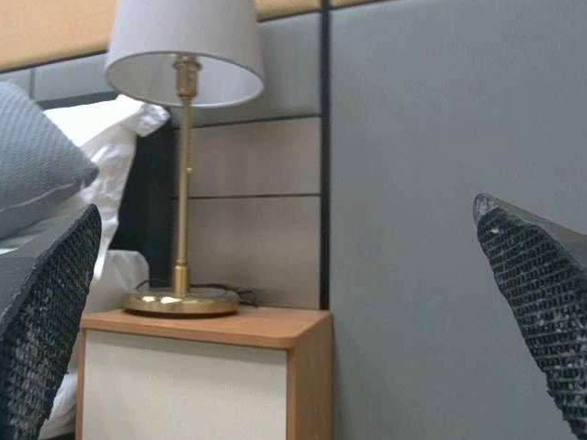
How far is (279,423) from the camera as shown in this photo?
0.70 metres

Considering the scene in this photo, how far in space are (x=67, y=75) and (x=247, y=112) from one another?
0.52 m

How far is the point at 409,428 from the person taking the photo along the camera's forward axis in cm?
91.7

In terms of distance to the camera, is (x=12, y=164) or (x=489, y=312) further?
(x=489, y=312)

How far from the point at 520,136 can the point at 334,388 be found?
0.49 meters

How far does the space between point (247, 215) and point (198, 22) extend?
344 millimetres

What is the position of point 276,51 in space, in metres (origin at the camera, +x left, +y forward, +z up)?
(0.038, 0.934, 0.264)

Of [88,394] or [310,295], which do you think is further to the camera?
[310,295]

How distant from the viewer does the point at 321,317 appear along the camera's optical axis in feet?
2.81

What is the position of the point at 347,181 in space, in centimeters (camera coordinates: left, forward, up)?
(-10.3, 89.7, 5.7)

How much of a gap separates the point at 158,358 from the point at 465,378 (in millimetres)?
561

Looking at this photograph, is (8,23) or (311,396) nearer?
(311,396)

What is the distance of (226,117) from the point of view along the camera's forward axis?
974 millimetres

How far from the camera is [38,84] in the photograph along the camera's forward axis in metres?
1.13

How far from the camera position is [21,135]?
68.0 cm

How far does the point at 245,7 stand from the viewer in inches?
32.20

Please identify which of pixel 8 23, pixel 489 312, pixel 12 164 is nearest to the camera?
pixel 12 164

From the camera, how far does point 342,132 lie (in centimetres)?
89.2

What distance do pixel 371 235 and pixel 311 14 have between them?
35.5 centimetres

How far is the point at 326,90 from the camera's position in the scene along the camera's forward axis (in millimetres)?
903

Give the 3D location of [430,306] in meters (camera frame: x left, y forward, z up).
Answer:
(-0.253, 0.876, -0.122)

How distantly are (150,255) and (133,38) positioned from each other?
1.242ft

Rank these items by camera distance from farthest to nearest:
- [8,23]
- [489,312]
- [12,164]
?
[8,23] > [489,312] > [12,164]
